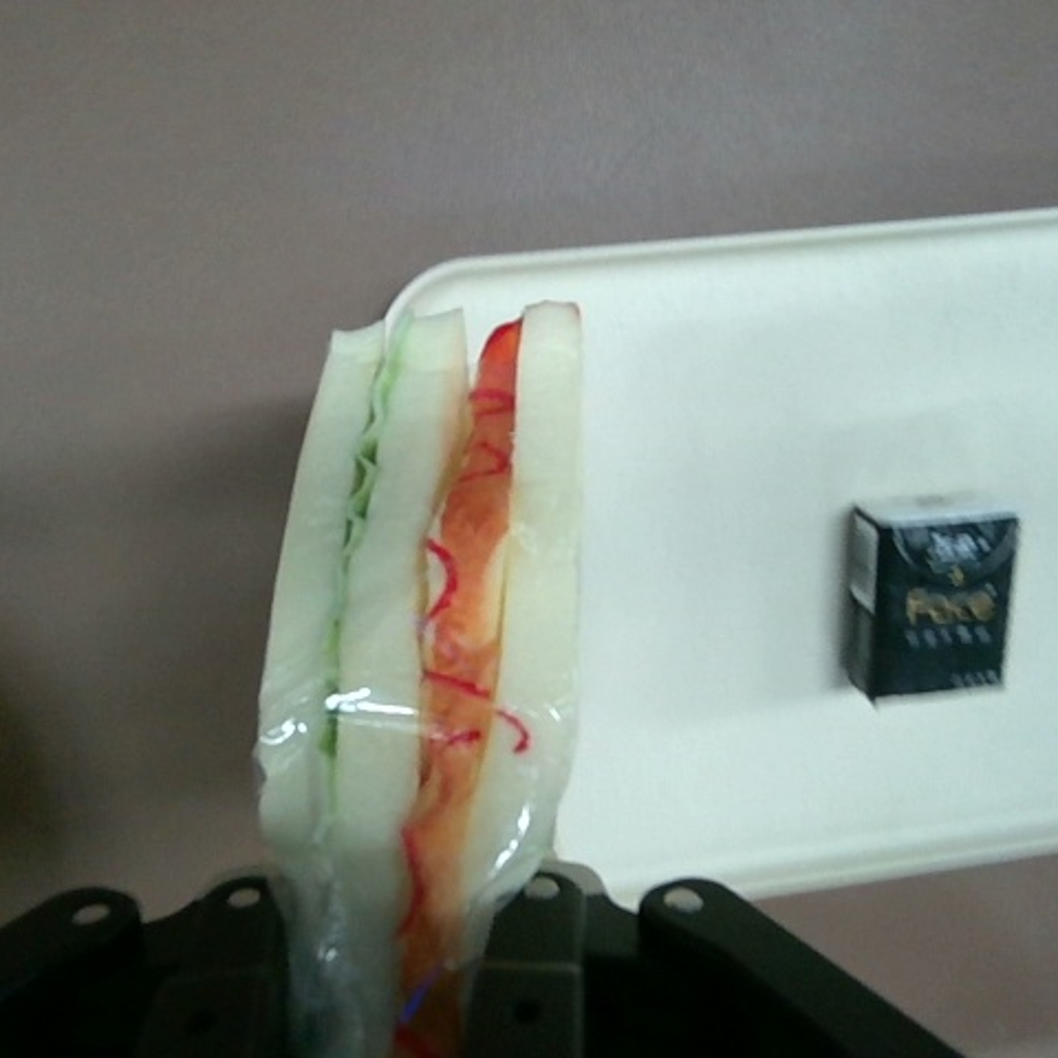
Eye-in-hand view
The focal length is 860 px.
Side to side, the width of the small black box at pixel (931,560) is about 5.5 centimetres.
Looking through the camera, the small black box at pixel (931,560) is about 30.8 centimetres away.
